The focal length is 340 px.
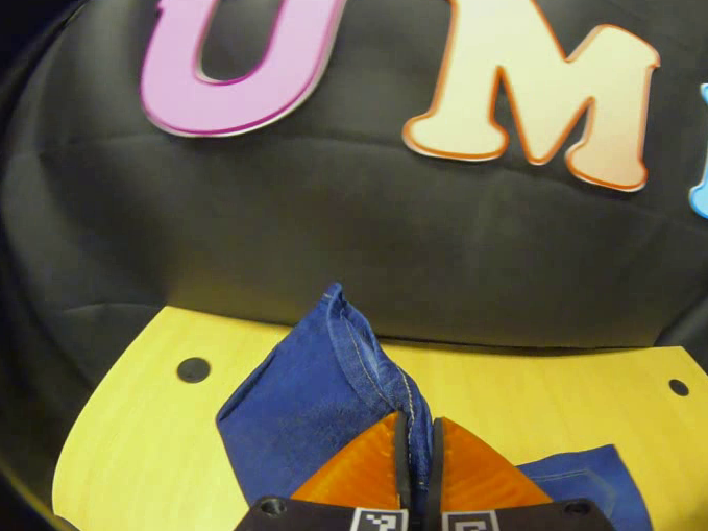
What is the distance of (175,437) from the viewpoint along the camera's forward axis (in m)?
0.327

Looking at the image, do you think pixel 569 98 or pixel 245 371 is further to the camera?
pixel 245 371

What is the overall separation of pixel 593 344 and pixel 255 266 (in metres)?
0.585

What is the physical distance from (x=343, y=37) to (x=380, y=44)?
0.041 metres

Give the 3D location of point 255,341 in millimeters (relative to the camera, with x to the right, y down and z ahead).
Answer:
(-160, 133, 504)

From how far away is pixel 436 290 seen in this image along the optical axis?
43.2cm

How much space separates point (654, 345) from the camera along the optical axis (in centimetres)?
47.7

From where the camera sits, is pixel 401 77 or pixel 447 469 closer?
pixel 447 469

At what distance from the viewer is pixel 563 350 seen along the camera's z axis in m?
0.496

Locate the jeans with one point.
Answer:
[315,403]

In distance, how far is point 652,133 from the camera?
27.4 centimetres

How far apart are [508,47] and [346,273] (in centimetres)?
37.3

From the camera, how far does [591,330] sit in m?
0.448

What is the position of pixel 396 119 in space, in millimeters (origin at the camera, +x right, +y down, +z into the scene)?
(37, -175, 321)

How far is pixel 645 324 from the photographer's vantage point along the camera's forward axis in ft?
1.436

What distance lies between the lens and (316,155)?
0.354m

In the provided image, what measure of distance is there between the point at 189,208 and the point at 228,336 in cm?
23.5

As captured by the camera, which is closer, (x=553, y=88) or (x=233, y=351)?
(x=553, y=88)
